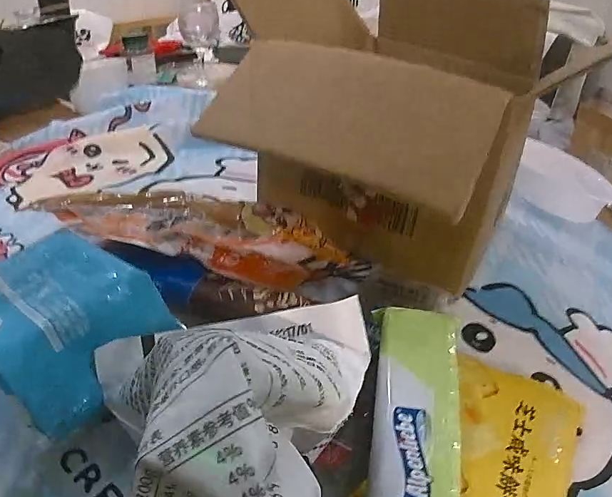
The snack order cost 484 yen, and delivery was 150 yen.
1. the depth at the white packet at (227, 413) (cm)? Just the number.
7.6
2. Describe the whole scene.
Several colourful packets lie in front of an open cardboard box on a light blue cover printed with cartoon faces. A stemmed glass and other items stand in the background, and a pale, translucent bowl-like container is on the right.
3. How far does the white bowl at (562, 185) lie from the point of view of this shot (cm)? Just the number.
34.8
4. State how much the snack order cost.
The snack order cost 484 yen.
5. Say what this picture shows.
The picture shows an assortment of packets in front of an open box on a surface with a cartoon print.
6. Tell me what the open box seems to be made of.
The open box seems to be made of brown cardboard.
